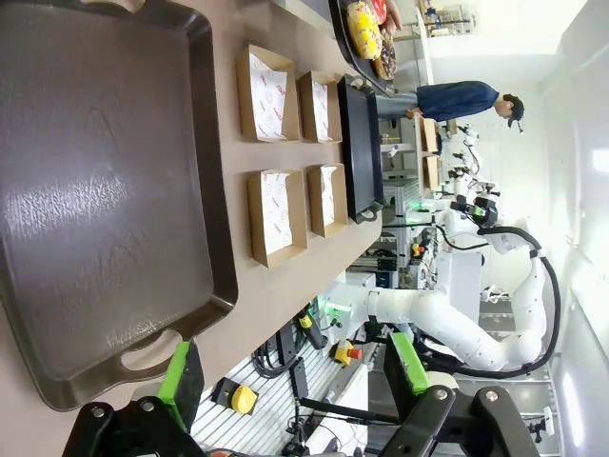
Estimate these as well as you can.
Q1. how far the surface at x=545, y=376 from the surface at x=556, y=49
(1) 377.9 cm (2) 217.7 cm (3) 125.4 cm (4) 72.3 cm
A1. 1

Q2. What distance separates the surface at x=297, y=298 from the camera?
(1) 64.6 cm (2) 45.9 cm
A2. 1

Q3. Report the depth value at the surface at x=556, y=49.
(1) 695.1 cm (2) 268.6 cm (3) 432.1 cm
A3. 2

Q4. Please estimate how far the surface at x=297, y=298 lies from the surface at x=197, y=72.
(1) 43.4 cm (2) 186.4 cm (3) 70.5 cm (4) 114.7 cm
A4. 1

